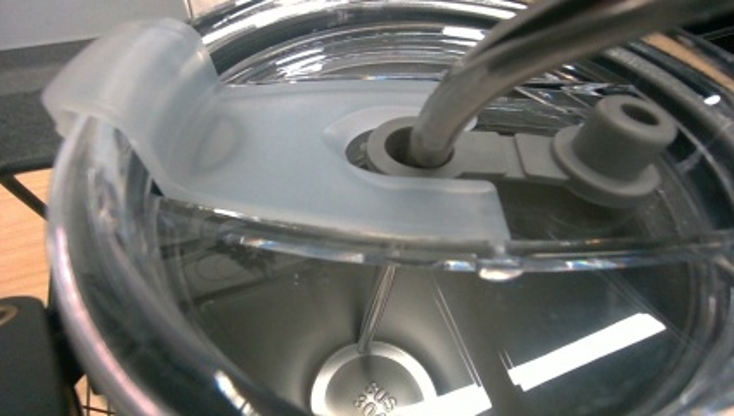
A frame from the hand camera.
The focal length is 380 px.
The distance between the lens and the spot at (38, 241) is 252 mm.
